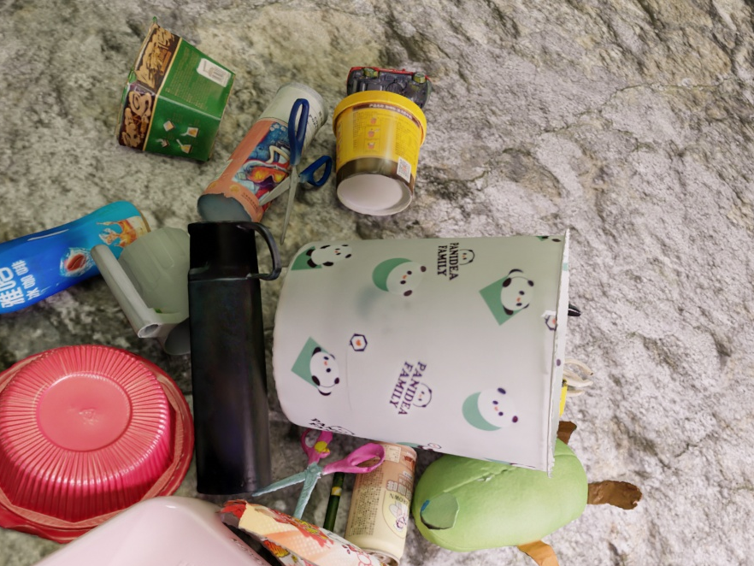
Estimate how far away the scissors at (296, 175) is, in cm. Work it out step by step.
Opposite edges: (301, 96), (280, 247)
True size parallel to the image plane ≈ 17.8 cm
Apparent size = √((301 − 280)² + (247 − 96)²) = 152 px
Focal length ≈ 780 px
Distance from the camera = focal length × true size ÷ apparent size = 780 × 17.8 ÷ 152 = 91.3 cm
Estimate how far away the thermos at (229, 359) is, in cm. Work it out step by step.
Opposite edges: (234, 222), (234, 494)
True size parallel to the image plane ≈ 24.7 cm
Apparent size = 494 − 222 = 272 px
Distance from the camera = focal length × true size ÷ apparent size = 780 × 24.7 ÷ 272 = 70.8 cm
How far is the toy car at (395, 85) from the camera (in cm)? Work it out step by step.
Opposite edges: (347, 77), (429, 92)
True size parallel to the image plane ≈ 11.5 cm
Apparent size = √((429 − 347)² + (92 − 77)²) = 83 px
Distance from the camera = focal length × true size ÷ apparent size = 780 × 11.5 ÷ 83 = 108.1 cm
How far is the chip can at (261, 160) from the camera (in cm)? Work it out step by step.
Opposite edges: (309, 87), (211, 222)
True size parallel to the image plane ≈ 19.7 cm
Apparent size = √((309 − 211)² + (222 − 87)²) = 167 px
Distance from the camera = focal length × true size ÷ apparent size = 780 × 19.7 ÷ 167 = 92.0 cm
